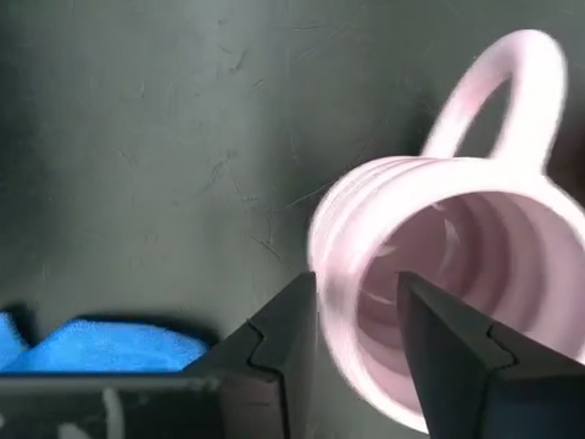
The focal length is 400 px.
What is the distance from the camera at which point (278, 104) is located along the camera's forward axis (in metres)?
0.20

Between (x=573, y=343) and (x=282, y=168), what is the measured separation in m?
0.14

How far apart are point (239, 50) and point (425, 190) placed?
0.446ft

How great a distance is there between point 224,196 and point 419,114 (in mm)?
108

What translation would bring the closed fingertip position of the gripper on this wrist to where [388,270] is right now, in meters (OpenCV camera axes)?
(0.032, 0.006, 0.095)

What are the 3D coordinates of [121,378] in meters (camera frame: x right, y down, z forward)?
(-0.015, 0.014, 0.036)

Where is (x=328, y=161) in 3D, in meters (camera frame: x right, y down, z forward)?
(0.019, -0.029, 0.201)

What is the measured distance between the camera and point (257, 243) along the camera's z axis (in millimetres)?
205

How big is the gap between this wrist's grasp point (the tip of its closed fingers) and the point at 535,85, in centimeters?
7.9

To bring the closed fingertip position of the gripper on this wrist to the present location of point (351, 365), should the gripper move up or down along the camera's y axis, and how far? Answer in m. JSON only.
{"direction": "down", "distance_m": 0.019}

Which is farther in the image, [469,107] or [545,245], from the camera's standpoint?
[469,107]

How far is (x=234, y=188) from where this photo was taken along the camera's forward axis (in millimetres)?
203

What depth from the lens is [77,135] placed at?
201 millimetres

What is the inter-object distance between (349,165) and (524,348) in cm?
14.8

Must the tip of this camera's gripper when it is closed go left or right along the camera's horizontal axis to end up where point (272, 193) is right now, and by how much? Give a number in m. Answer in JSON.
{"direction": "left", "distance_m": 0.028}

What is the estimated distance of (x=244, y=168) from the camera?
0.662 feet

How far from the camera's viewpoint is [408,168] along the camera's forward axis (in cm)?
11.1

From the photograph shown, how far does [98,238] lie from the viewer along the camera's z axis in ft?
0.68

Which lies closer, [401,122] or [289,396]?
[289,396]

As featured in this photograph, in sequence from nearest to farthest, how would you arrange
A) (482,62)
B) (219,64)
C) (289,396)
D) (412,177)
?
(289,396) → (412,177) → (482,62) → (219,64)

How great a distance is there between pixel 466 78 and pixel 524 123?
65 mm

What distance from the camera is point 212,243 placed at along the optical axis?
0.21 metres

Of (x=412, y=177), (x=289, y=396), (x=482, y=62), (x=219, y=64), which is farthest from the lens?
(x=219, y=64)

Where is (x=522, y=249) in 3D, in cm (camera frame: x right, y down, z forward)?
(8.4, 1.1, 13.8)

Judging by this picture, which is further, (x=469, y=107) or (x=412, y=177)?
(x=469, y=107)

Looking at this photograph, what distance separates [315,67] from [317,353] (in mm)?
147

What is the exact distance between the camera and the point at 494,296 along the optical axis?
155mm
